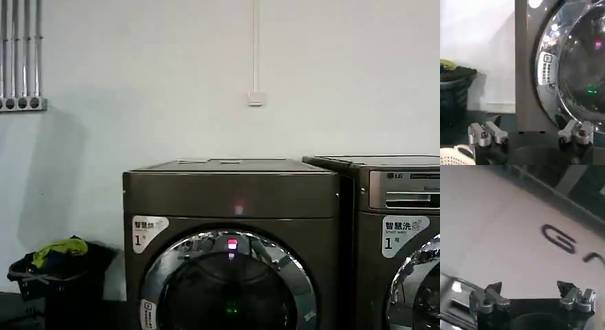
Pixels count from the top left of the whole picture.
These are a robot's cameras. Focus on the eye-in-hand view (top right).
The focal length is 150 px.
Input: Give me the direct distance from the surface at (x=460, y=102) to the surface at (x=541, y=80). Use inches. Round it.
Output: About 35 in.
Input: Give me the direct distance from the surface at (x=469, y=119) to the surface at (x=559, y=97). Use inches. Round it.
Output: About 40 in.
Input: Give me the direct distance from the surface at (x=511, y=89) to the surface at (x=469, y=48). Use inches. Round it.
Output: About 20 in.
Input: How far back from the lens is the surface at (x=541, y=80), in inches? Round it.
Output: About 18 in.
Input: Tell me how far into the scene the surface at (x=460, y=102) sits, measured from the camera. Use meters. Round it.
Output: About 1.14 m.
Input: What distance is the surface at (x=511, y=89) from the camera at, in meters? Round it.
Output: About 1.32 m.
